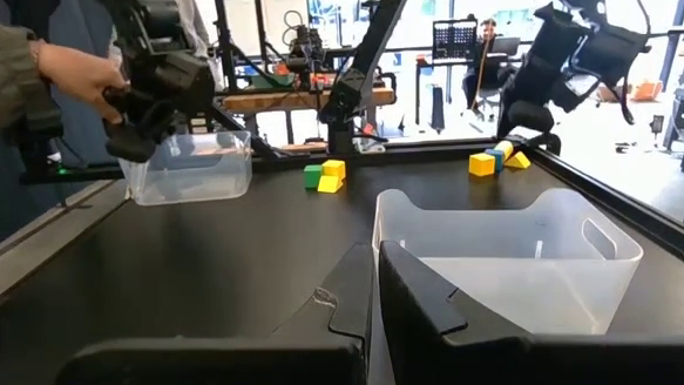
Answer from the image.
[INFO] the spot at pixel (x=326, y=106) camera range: 0.723 m
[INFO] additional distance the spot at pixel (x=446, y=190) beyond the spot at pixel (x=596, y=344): 0.585 m
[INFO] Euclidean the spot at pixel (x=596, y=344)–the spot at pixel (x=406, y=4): 0.712 m
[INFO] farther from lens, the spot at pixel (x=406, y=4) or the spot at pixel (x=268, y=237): The spot at pixel (x=406, y=4)
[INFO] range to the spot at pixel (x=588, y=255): 0.342 m
